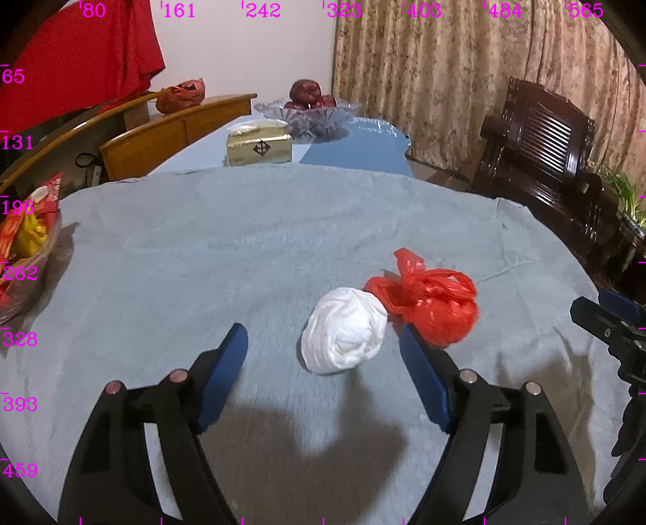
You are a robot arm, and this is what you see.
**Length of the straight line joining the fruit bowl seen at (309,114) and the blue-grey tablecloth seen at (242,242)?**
0.370m.

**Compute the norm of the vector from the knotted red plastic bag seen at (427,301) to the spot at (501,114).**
1.767m.

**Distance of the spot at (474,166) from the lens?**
1.652m.

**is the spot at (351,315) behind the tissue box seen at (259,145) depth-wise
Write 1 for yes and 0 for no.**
0

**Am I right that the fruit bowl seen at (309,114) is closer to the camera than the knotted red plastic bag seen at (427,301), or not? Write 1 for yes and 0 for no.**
0

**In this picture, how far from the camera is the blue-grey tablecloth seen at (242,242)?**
0.257m.

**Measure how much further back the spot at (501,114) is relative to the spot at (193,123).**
0.203m.

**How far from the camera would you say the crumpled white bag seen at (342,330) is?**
0.142m.

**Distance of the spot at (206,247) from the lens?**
0.250m.

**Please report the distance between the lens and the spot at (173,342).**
0.168m.

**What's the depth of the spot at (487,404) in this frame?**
0.056m.

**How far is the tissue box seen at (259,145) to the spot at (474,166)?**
1.943m.

